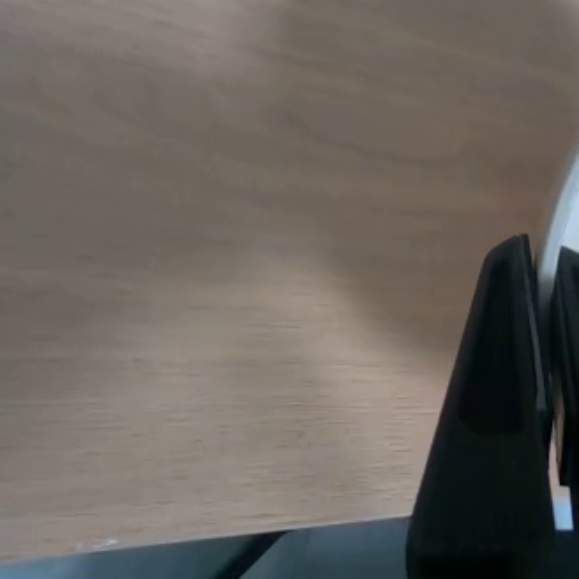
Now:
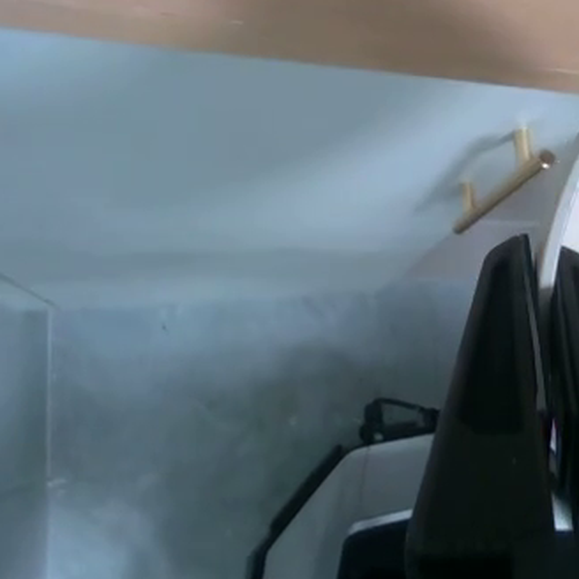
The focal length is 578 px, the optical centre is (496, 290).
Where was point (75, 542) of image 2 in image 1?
out of view
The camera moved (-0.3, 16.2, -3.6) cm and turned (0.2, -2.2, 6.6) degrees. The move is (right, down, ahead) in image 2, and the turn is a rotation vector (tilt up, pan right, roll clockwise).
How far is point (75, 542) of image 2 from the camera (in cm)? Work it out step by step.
Match in image 1: out of view, so can't triangulate
Estimated depth ≈ 73.0 cm
